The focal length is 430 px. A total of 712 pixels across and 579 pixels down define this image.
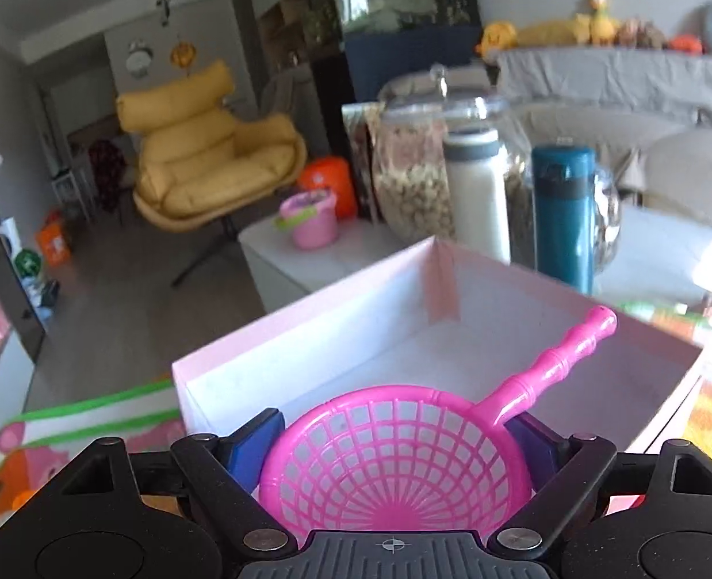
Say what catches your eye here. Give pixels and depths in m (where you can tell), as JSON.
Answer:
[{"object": "mesh bowl", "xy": [396, 476]}, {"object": "open pale pink cardboard box", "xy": [505, 298], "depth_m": 0.245}]

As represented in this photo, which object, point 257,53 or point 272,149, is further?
point 257,53

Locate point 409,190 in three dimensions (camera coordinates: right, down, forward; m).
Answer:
(0.077, -0.145, 0.615)

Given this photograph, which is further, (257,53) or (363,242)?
(257,53)

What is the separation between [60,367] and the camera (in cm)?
153.8

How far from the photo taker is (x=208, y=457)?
3.33 inches

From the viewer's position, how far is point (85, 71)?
4.211m

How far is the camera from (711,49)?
3.555ft

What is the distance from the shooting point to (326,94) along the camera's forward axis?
2177 mm

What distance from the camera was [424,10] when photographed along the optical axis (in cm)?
204.0

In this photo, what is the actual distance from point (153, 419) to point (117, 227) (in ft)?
12.842

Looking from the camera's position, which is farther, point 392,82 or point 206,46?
point 206,46

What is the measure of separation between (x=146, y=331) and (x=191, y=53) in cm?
438.4

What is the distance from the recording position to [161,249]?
2539 mm

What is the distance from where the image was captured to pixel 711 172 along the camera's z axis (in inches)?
32.29

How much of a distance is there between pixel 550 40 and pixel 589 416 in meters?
2.158

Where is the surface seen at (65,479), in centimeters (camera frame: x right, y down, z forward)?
(-6.2, 3.8, 6.9)

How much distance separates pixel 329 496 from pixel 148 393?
0.854 feet
